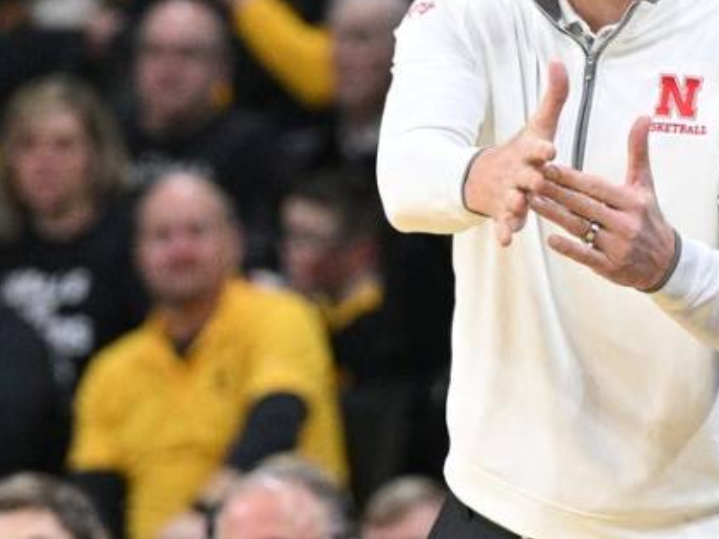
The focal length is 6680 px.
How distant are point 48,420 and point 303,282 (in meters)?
1.07

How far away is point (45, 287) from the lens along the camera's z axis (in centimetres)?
2035

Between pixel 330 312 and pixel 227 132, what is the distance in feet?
4.84

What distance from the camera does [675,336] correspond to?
7.72 meters

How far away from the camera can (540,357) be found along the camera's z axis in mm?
7778

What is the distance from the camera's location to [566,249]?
23.3 feet

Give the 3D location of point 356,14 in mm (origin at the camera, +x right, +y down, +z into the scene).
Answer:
(-11, -791, 20711)

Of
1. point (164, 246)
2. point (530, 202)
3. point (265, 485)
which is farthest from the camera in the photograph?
point (164, 246)

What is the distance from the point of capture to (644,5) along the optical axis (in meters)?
7.83

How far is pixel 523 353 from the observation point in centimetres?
781

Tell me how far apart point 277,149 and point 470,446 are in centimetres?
1325

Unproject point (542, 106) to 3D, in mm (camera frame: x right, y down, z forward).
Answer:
(199, -178, 7279)

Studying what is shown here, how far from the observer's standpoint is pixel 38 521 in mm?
14813

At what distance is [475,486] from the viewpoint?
7.96m

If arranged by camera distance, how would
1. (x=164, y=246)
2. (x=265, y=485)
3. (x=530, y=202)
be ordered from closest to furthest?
(x=530, y=202), (x=265, y=485), (x=164, y=246)

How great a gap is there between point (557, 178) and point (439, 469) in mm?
11651

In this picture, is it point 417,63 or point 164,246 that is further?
point 164,246

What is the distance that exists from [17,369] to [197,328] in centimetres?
54

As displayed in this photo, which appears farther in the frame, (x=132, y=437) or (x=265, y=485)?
(x=132, y=437)

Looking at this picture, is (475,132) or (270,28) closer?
(475,132)

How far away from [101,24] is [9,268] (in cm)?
266

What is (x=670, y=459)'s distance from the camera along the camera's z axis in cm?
776

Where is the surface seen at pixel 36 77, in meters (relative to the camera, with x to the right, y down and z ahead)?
(-1.12, -0.66, 23.13)
